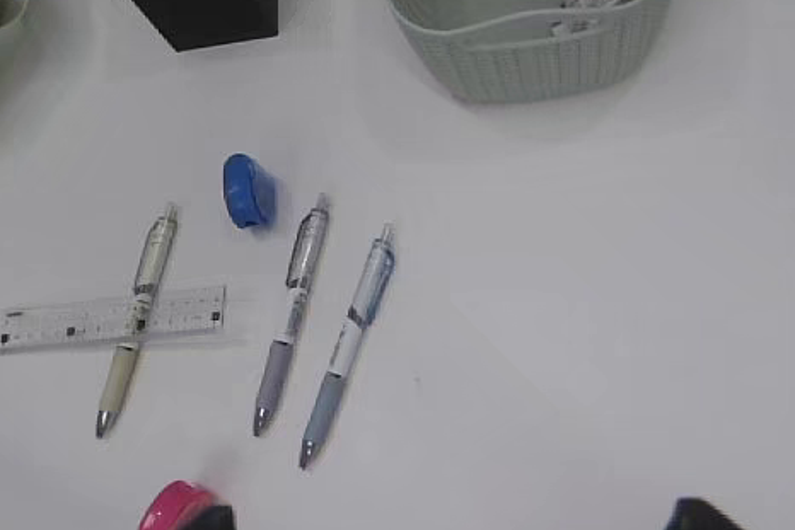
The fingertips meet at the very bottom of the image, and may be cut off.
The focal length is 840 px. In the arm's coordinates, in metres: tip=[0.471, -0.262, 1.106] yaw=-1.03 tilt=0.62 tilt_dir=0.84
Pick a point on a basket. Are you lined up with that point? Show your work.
Basket: pixel (478, 29)
Going straight down, the gripper lands at: (561, 496)
Gap right in the image ≈ -0.030 m
Gap up in the image ≈ 0.226 m
Image right, in the arm's axes = (cos(yaw), sin(yaw)) = (cos(-1.03), sin(-1.03)) = (0.515, -0.857)
Image up, in the arm's axes = (-sin(yaw), cos(yaw)) = (0.857, 0.515)
Move = gap right × image right + gap up × image up = -0.030 × (0.515, -0.857) + 0.226 × (0.857, 0.515) = (0.178, 0.142) m
New position = tip + move = (0.471, -0.262) + (0.178, 0.142) = (0.649, -0.120) m
Distance to move = √(0.178² + 0.142²) = 0.228 m
Lined up (within 0.02 m)? 0.228 ≥ 0.02, so no
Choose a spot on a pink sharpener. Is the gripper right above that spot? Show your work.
Pink sharpener: pixel (179, 503)
Going straight down, the gripper lands at: (561, 496)
Gap right in the image ≈ -0.202 m
Gap up in the image ≈ -0.002 m
Image right, in the arm's axes = (cos(yaw), sin(yaw)) = (cos(-1.03), sin(-1.03)) = (0.515, -0.857)
Image up, in the arm's axes = (-sin(yaw), cos(yaw)) = (0.857, 0.515)
Move = gap right × image right + gap up × image up = -0.202 × (0.515, -0.857) + (-0.002) × (0.857, 0.515) = (-0.106, 0.172) m
New position = tip + move = (0.471, -0.262) + (-0.106, 0.172) = (0.365, -0.090) m
Distance to move = √((-0.106)² + 0.172²) = 0.202 m
Lined up (within 0.02 m)? 0.202 ≥ 0.02, so no
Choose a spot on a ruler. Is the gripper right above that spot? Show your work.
Ruler: pixel (186, 311)
Going straight down, the gripper lands at: (561, 496)
Gap right in the image ≈ -0.223 m
Gap up in the image ≈ 0.113 m
Image right, in the arm's axes = (cos(yaw), sin(yaw)) = (cos(-1.03), sin(-1.03)) = (0.515, -0.857)
Image up, in the arm's axes = (-sin(yaw), cos(yaw)) = (0.857, 0.515)
Move = gap right × image right + gap up × image up = -0.223 × (0.515, -0.857) + 0.113 × (0.857, 0.515) = (-0.018, 0.249) m
New position = tip + move = (0.471, -0.262) + (-0.018, 0.249) = (0.453, -0.013) m
Distance to move = √((-0.018)² + 0.249²) = 0.250 m
Lined up (within 0.02 m)? 0.250 ≥ 0.02, so no
